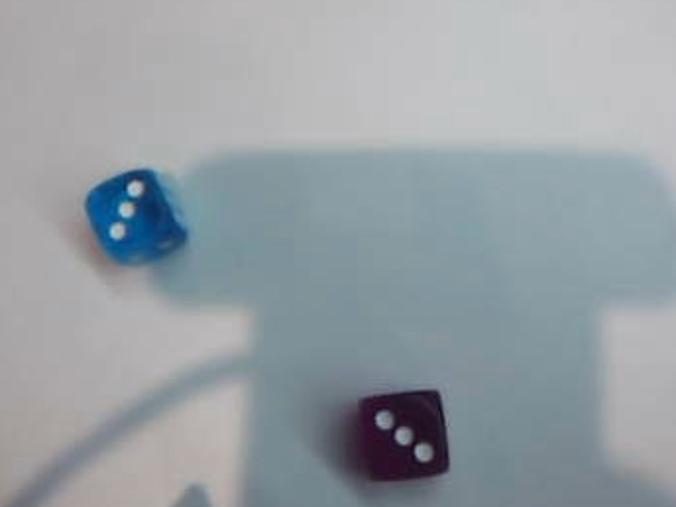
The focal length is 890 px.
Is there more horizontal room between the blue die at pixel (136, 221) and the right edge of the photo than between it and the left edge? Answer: yes
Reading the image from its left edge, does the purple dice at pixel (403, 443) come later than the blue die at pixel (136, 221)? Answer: yes
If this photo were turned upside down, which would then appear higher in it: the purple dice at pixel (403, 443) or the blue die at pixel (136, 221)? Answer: the purple dice
